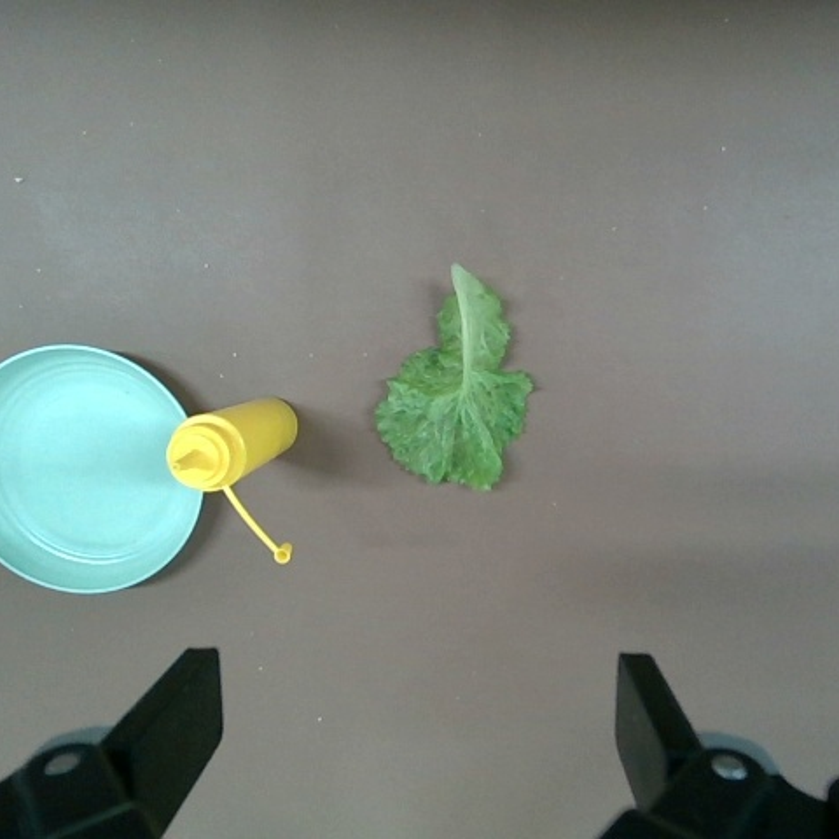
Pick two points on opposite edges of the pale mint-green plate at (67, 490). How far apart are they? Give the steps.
Actual size ≈ 19.8 cm
Opposite edges: (46, 346), (98, 592)
Apparent size = √((98 − 46)² + (592 − 346)²) = 251 px
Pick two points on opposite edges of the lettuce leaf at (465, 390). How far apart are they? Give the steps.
Actual size ≈ 13.9 cm
Opposite edges: (418, 474), (505, 322)
Apparent size = √((505 − 418)² + (474 − 322)²) = 175 px
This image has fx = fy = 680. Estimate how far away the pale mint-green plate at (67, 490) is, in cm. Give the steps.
Distance = focal length × actual size ÷ apparent size = 680 × 19.8 ÷ 251 = 53.6 cm
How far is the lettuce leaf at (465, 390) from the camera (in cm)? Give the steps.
Distance = focal length × actual size ÷ apparent size = 680 × 13.9 ÷ 175 = 54.0 cm
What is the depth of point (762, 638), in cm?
57.0
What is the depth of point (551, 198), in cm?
52.2
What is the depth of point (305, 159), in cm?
51.7
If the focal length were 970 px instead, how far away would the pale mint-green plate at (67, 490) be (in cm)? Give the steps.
Distance = focal length × actual size ÷ apparent size = 970 × 19.8 ÷ 251 = 76.5 cm
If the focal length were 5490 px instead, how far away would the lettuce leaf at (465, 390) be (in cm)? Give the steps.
Distance = focal length × actual size ÷ apparent size = 5490 × 13.9 ÷ 175 = 436.1 cm
